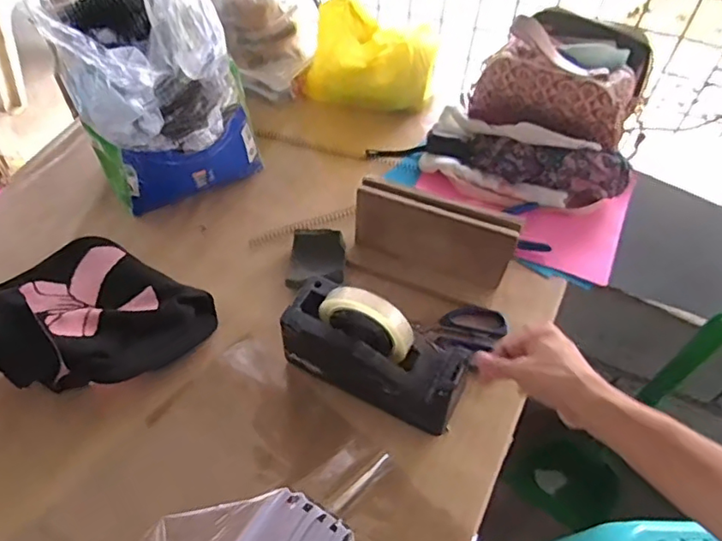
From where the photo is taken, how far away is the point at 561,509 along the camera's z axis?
1.58m

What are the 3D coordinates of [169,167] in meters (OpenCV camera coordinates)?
(-0.270, -0.144, 0.772)

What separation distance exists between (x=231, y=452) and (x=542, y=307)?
0.44 metres

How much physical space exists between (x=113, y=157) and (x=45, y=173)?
19.3cm

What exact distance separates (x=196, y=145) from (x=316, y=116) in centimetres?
33.5

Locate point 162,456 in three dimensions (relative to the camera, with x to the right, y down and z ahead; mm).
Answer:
(-247, 231, 669)

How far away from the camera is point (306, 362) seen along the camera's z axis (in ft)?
2.19

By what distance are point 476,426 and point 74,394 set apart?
19.22 inches

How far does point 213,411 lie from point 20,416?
0.768ft

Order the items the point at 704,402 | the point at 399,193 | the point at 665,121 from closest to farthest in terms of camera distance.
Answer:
the point at 399,193, the point at 665,121, the point at 704,402

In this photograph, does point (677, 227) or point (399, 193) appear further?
point (677, 227)

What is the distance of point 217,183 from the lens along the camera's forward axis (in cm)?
83.5

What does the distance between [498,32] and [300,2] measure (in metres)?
0.34

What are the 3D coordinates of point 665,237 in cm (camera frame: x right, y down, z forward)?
(55.3, -5.8, 114.2)

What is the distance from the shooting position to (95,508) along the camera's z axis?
619 mm

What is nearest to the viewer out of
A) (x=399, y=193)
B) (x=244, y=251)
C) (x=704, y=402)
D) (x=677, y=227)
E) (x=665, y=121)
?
(x=399, y=193)

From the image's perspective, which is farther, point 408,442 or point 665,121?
point 665,121

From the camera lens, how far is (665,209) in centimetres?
110.7

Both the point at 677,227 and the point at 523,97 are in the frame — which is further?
the point at 677,227

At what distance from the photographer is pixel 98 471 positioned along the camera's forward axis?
0.64 meters

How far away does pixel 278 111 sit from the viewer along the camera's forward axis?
1.02m

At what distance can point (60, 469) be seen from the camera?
2.082ft

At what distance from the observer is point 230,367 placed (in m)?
0.72
